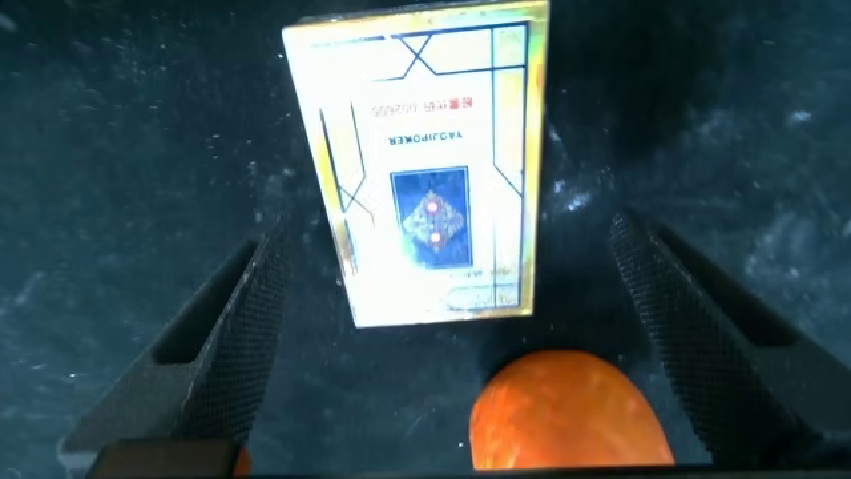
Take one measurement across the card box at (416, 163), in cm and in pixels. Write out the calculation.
Real span ≈ 5.9 cm
Endpoints: (316, 171), (541, 155)
Span in pixels = √((541 - 316)² + (171 - 155)²) = 226 px
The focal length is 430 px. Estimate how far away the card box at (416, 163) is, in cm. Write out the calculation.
Depth = focal length · real span / span in pixels = 430 · 5.9 / 226 = 11.2 cm
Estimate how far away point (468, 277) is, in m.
0.135
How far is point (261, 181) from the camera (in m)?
0.134
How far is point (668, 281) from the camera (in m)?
0.093
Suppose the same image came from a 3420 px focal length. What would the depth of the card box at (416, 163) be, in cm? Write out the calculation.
Depth = focal length · real span / span in pixels = 3420 · 5.9 / 226 = 89.3 cm
